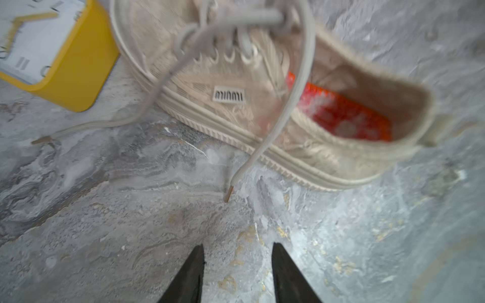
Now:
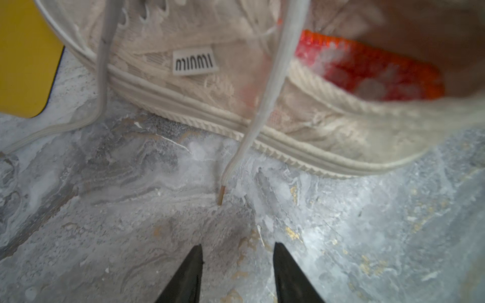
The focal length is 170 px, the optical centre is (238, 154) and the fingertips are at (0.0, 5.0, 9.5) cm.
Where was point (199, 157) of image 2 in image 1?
[213, 161]
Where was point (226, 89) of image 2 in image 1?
[248, 116]
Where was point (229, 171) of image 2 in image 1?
[237, 175]
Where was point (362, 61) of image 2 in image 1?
[342, 108]
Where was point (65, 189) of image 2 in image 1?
[97, 174]
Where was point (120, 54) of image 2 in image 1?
[173, 79]
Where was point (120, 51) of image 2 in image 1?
[173, 78]
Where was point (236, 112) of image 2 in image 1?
[252, 132]
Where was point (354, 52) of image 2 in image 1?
[337, 101]
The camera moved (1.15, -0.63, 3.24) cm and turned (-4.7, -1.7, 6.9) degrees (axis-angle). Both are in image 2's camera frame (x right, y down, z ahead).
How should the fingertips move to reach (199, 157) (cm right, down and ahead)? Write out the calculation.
Match in image 1: (213, 161)
Lens distortion: small
With the camera's turn undone = (213, 161) rotated by (4.7, 1.7, -6.9) degrees = (218, 150)
Parallax in x = 218 − 199 = 19 px
Pixels from centre = 218 − 238 = -20 px
Depth = (focal length × move right − pixels from centre × move ahead) ÷ parallax = (170 × 1.15 − (-20) × 3.24) ÷ 19 = (195.5 − (-64.8)) ÷ 19 = 260.3 ÷ 19 = 13.7 cm
Right of the camera = (x − centre x) × depth ÷ focal length = (199 − 238) × 13.7 ÷ 170 = -3.1 cm
Down from the camera = (y − centre y) × depth ÷ focal length = (157 − 154) × 13.7 ÷ 170 = 0.2 cm
Offset = (right, down, depth) − fingertips = (-3.1, 0.2, 13.7) − (0.0, 5.0, 9.5) = (-3.1, -4.8, 4.2) cm
Would the fingertips close on that exact spot? no
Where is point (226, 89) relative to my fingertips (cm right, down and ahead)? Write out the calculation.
Match in image 1: (248, 116)
Lens distortion: small
With the camera's turn undone = (248, 116) rotated by (4.7, 1.7, -6.9) degrees = (248, 100)
Parallax in x = 248 − 226 = 22 px
Pixels from centre = 248 − 238 = 10 px
Depth = (focal length × move right − pixels from centre × move ahead) ÷ parallax = (170 × 1.15 − 10 × 3.24) ÷ 22 = (195.5 − 32.4) ÷ 22 = 163.1 ÷ 22 = 7.4 cm
Right of the camera = (x − centre x) × depth ÷ focal length = (226 − 238) × 7.4 ÷ 170 = -0.5 cm
Down from the camera = (y − centre y) × depth ÷ focal length = (89 − 154) × 7.4 ÷ 170 = -2.8 cm
Offset = (right, down, depth) − fingertips = (-0.5, -2.8, 7.4) − (0.0, 5.0, 9.5) = (-0.5, -7.8, -2.1) cm
Would the fingertips close on that exact spot? no
